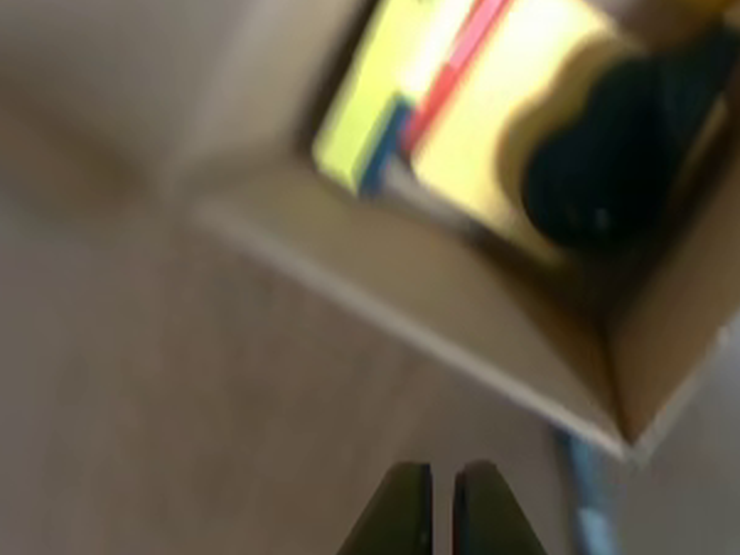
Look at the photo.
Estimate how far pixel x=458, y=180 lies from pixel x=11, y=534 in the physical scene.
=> Approximately 26.5 cm
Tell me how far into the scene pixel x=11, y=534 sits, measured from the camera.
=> Approximately 38.2 cm
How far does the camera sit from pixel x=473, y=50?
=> Approximately 26.2 cm
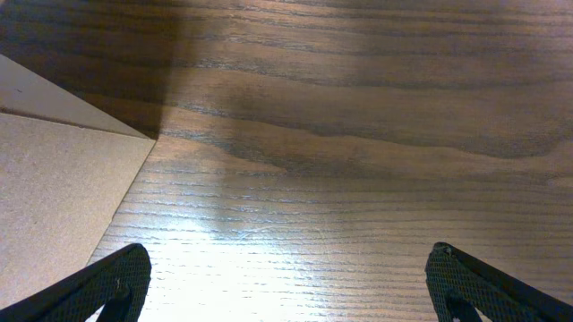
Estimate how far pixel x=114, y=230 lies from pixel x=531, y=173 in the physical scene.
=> Approximately 21.8 cm
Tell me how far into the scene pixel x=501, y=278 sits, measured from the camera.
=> Approximately 6.8 cm
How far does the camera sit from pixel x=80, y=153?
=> Approximately 9.3 cm
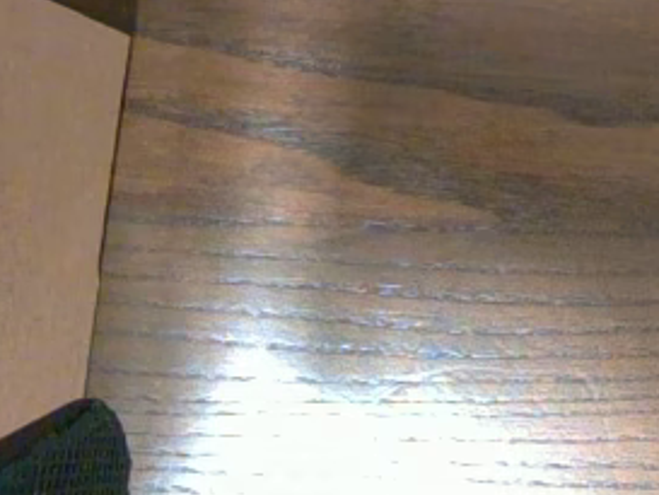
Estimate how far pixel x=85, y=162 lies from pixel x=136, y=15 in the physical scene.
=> Approximately 3.2 cm
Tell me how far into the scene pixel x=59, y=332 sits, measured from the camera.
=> Approximately 15.0 cm
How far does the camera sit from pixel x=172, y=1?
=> Approximately 15.7 cm
